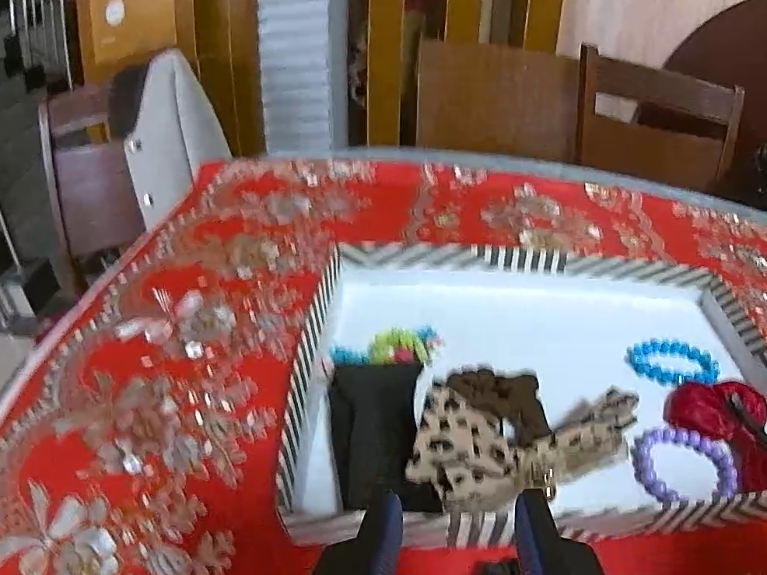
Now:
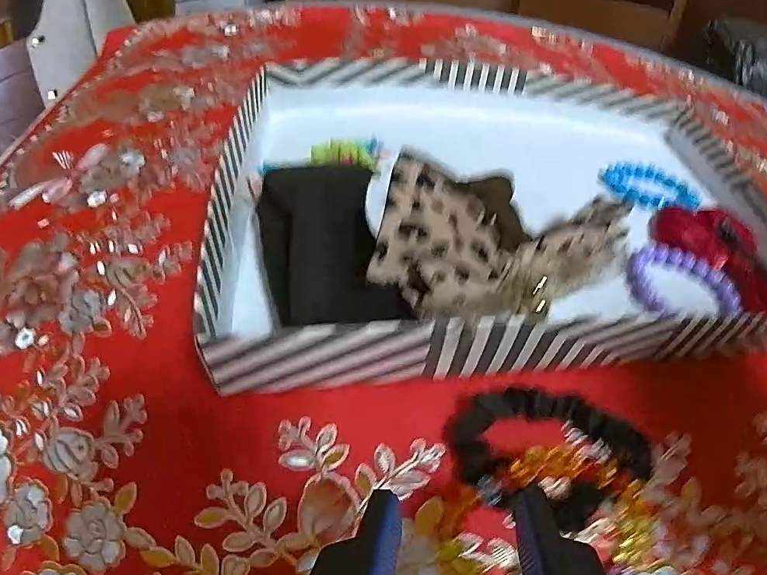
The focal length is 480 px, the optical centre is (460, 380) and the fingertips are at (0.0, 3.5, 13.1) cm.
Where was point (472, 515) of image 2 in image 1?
out of view
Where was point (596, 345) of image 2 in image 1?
[585, 530]
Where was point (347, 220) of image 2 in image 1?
[395, 421]
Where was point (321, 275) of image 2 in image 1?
[374, 463]
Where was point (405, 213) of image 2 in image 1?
[435, 431]
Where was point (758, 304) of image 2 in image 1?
[757, 476]
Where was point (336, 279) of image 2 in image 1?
[385, 467]
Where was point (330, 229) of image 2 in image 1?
[382, 426]
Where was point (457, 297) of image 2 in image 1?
[472, 493]
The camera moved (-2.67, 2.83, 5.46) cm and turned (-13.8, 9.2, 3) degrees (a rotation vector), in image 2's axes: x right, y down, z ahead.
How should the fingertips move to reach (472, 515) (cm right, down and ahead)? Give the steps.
Match in image 1: out of view, so can't triangulate
Depth by eye ≈ 16.0 cm
Right of the camera = (x - centre x) × depth / focal length = (472 - 460) × 16.0 / 480 = 0.4 cm
Down from the camera = (y - centre y) × depth / focal length = (515 - 380) × 16.0 / 480 = 4.5 cm
From the fingertips = (right, down, depth) - fingertips = (0.4, 4.5, 16.0) - (0.0, 3.5, 13.1) = (0.4, 1.0, 2.9) cm
Is that point where the fingertips would close? no
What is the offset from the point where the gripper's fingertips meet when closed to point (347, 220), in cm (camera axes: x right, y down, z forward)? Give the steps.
Match in image 1: (395, 421)
Lens distortion: too large to triangulate
Depth by eye ≈ 17.4 cm
Right of the camera ≈ -4.4 cm
Down from the camera ≈ -6.2 cm
From the fingertips = (right, down, depth) - fingertips = (-4.4, -6.2, 17.4) - (0.0, 3.5, 13.1) = (-4.4, -9.7, 4.3) cm
Is that point where the fingertips would close? no
